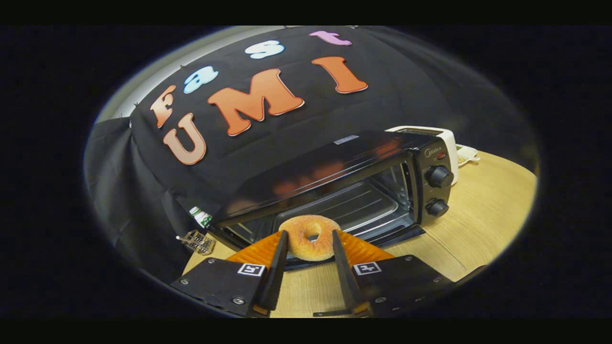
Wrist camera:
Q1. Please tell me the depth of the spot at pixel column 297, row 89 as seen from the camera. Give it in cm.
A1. 57.2 cm

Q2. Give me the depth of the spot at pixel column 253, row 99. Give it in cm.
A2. 58.1 cm

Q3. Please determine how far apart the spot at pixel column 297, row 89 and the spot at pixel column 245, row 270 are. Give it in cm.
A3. 71.1 cm

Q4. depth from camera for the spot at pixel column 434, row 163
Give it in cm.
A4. 12.6 cm

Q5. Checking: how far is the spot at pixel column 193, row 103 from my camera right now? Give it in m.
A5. 0.554 m

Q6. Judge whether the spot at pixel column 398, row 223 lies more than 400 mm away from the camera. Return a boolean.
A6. false

